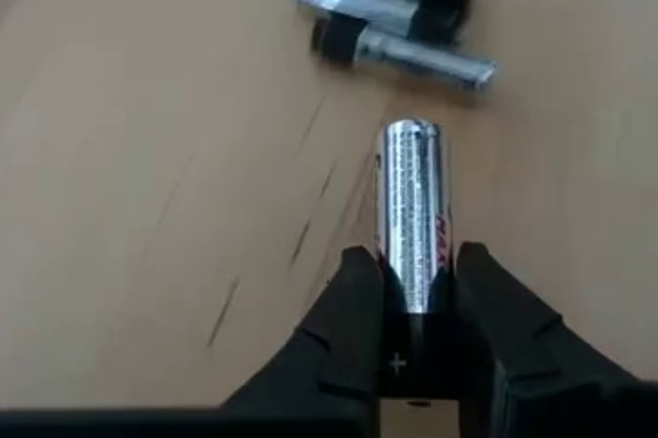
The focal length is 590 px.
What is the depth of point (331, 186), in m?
0.132
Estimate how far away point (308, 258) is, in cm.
12.6
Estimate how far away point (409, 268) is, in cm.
9.9
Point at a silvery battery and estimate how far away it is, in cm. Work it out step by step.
Location: (411, 140)
Opposite edges: (378, 216), (449, 216)
Size in the image = 449 − 378 = 71 px
Real size ≈ 1.3 cm
Depth = focal length × real size / size in the image = 590 × 1.3 / 71 = 10.8 cm
